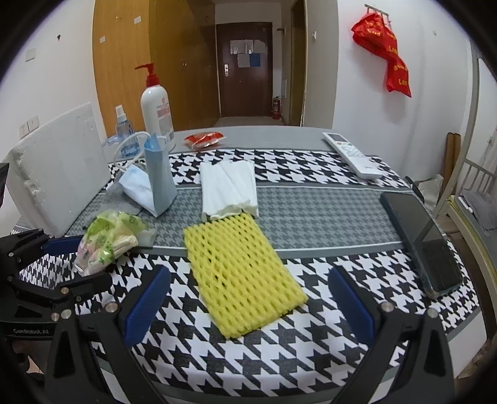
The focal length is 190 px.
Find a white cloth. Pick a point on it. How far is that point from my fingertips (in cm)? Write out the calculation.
Where the fingertips would meet: pixel (250, 263), depth ≈ 12.9 cm
White cloth: pixel (228, 184), depth ≈ 22.7 cm
Ahead = object depth - fingertip depth = 22.7 - 12.9 = 9.8 cm
Right of the fingertips ≈ -2.5 cm
Down from the fingertips ≈ -6.9 cm
Straight-line distance = √(ahead² + right² + down²) = √(9.8² + (-2.5)² + (-6.9)²) = 12.2 cm
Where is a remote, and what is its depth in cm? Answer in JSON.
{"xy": [365, 168], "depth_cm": 25.8}
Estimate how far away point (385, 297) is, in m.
0.124
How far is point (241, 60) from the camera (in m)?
2.752
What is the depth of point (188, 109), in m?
1.803
